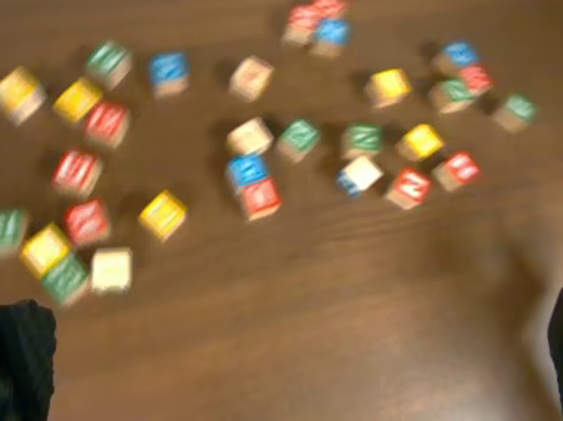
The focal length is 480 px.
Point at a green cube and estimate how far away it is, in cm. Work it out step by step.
Pixel: (6, 223)
Edges: (4, 211), (4, 255)
Size in the image = 255 - 211 = 44 px
Actual size ~ 4.0 cm
Depth = focal length * actual size / size in the image = 480 * 4.0 / 44 = 43.6 cm
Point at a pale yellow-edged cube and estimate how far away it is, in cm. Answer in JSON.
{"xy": [18, 96], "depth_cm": 47.9}
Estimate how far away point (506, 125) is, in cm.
59.3
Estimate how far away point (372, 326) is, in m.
0.486
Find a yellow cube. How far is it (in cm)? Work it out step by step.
Pixel: (81, 96)
Edges: (62, 115), (92, 86)
Size in the image = sqrt((92 - 62)**2 + (115 - 86)**2) = 42 px
Actual size ~ 4.1 cm
Depth = focal length * actual size / size in the image = 480 * 4.1 / 42 = 46.9 cm
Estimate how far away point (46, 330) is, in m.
0.091
